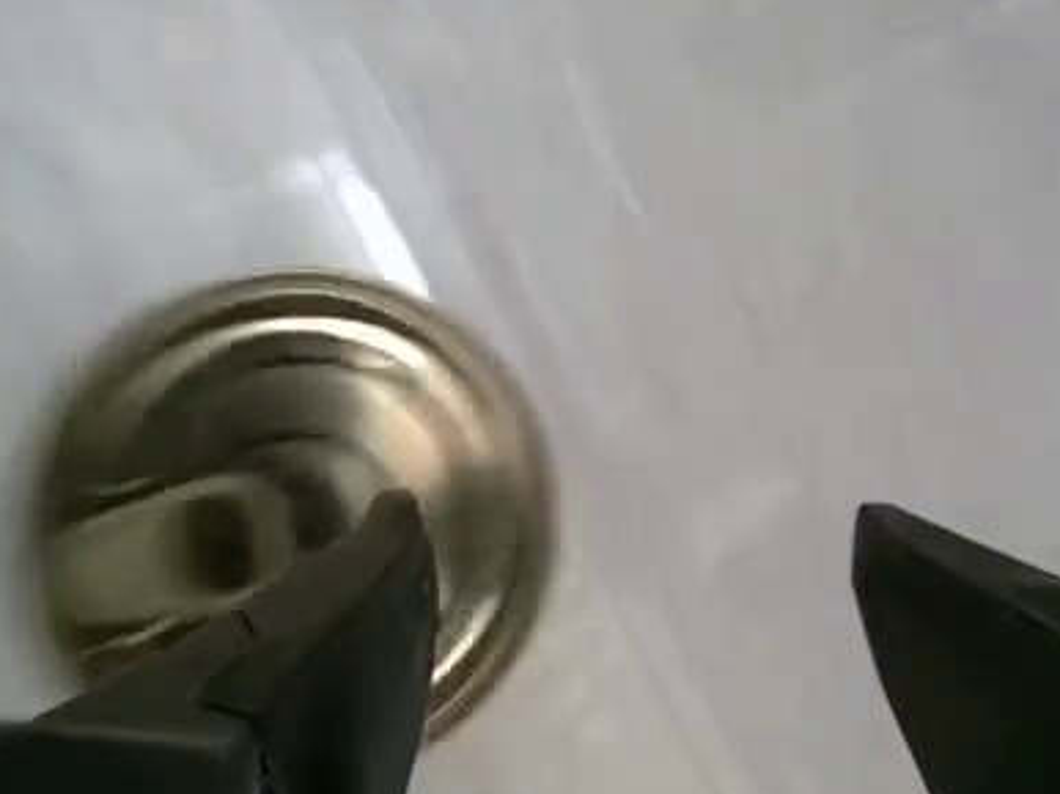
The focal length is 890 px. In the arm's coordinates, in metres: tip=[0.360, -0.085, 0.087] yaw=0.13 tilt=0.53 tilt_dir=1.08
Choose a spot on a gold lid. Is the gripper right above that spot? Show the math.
Gold lid: pixel (479, 479)
Going straight down, the gripper lands at: (482, 490)
Error right in the picture ≈ -0.002 m
Error up in the picture ≈ 0.003 m
Picture right, in the arm's axes = (cos(yaw), sin(yaw)) = (cos(0.13), sin(0.13)) = (0.992, 0.130)
Picture up, in the arm's axes = (-sin(yaw), cos(yaw)) = (-0.130, 0.992)
Move = error right × picture right + error up × picture up = -0.002 × (0.992, 0.130) + 0.003 × (-0.130, 0.992) = (-0.002, 0.003) m
Target = tip + move = (0.360, -0.085) + (-0.002, 0.003) = (0.358, -0.082) m
Distance to move = √((-0.002)² + 0.003²) = 0.004 m
Lined up (within 0.02 m)? 0.004 < 0.02, so yes
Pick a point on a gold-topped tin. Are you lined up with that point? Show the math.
Gold-topped tin: pixel (232, 504)
Going straight down, the gripper lands at: (482, 490)
Error right in the picture ≈ -0.054 m
Error up in the picture ≈ -0.002 m
Picture right, in the arm's axes = (cos(yaw), sin(yaw)) = (cos(0.13), sin(0.13)) = (0.992, 0.130)
Picture up, in the arm's axes = (-sin(yaw), cos(yaw)) = (-0.130, 0.992)
Move = error right × picture right + error up × picture up = -0.054 × (0.992, 0.130) + (-0.002) × (-0.130, 0.992) = (-0.053, -0.009) m
Target = tip + move = (0.360, -0.085) + (-0.053, -0.009) = (0.307, -0.094) m
Distance to move = √((-0.053)² + (-0.009)²) = 0.054 m
Lined up (within 0.02 m)? 0.054 ≥ 0.02, so no
